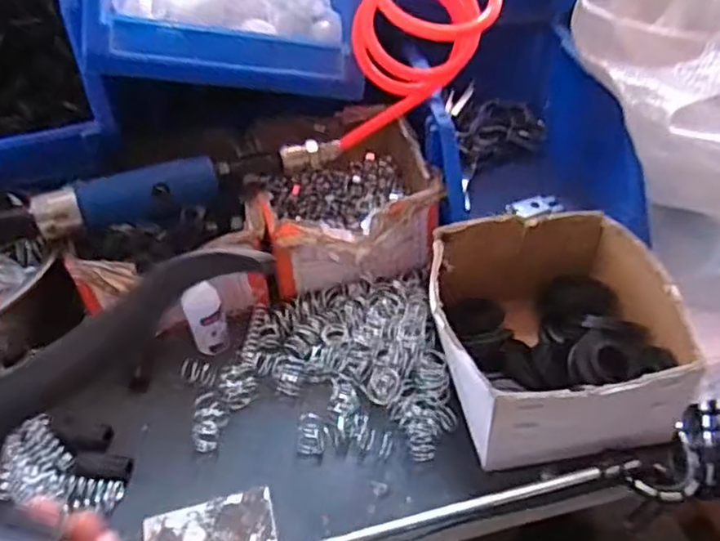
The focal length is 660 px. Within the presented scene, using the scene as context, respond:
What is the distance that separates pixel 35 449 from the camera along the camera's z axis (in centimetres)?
41.5

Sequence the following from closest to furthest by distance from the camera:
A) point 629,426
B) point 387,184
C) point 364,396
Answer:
point 629,426
point 364,396
point 387,184

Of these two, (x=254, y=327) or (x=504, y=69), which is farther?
(x=504, y=69)

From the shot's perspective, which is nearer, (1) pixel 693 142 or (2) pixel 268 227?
(1) pixel 693 142

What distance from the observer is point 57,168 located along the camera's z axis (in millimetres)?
491

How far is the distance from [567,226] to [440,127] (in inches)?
4.52

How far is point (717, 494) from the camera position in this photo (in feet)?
1.282

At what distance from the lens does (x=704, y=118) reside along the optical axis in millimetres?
412

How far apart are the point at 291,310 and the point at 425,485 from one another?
161 millimetres

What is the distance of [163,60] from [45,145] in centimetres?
11.7

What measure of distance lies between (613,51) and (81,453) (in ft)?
1.482

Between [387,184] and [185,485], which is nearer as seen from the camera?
[185,485]

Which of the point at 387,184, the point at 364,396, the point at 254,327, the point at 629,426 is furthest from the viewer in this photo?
the point at 387,184

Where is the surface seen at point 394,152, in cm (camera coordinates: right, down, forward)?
(3.1, -10.7, 59.4)

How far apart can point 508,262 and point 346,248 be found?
0.117m

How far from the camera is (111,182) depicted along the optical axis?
455mm

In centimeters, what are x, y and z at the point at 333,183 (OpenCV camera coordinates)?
(-2.4, -7.8, 59.0)

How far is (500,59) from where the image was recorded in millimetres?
592

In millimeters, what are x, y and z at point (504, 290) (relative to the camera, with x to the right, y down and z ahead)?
(109, 15, 495)

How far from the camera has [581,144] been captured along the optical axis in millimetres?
540

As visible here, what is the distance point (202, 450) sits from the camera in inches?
16.49

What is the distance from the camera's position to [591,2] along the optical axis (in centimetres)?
48.4

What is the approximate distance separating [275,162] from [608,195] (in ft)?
0.833
